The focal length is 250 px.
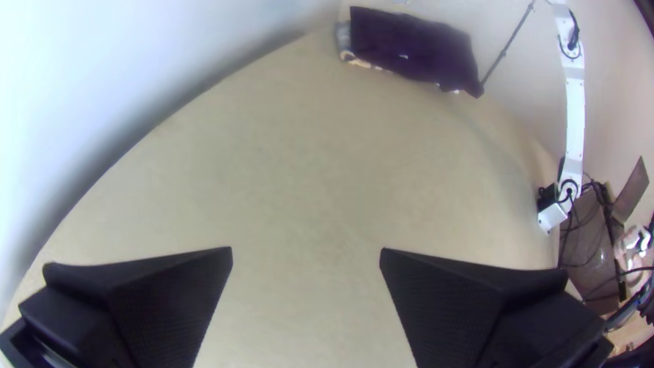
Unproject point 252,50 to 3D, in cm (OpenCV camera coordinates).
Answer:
(-21.3, -40.0, 65.7)

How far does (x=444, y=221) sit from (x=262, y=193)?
10.12 inches

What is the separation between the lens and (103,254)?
0.707 ft

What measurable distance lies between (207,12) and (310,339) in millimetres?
645

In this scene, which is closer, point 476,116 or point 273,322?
point 273,322

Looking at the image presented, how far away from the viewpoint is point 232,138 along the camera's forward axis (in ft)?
1.104

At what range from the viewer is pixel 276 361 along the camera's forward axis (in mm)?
212

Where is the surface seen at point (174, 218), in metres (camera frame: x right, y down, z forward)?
(-0.184, 0.041, 0.264)

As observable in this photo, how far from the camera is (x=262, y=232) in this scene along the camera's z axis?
11.04 inches

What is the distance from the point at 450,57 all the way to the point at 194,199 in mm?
559

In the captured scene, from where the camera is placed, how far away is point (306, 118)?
0.381 meters

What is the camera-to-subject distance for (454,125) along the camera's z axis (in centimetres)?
45.4

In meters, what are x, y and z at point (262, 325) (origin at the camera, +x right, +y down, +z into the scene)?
(-0.065, 0.149, 0.229)

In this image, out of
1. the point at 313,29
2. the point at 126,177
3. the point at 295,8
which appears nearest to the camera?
the point at 126,177

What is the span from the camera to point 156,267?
56mm

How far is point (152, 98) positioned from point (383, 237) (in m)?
0.558

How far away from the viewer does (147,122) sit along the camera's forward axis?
477 mm

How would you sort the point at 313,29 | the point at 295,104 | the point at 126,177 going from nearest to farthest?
1. the point at 126,177
2. the point at 295,104
3. the point at 313,29

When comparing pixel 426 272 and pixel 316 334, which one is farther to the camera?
pixel 316 334

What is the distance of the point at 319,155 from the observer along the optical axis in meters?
0.350

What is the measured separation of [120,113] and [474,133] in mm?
758

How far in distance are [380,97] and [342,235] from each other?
278mm

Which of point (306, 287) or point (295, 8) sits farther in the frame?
point (295, 8)
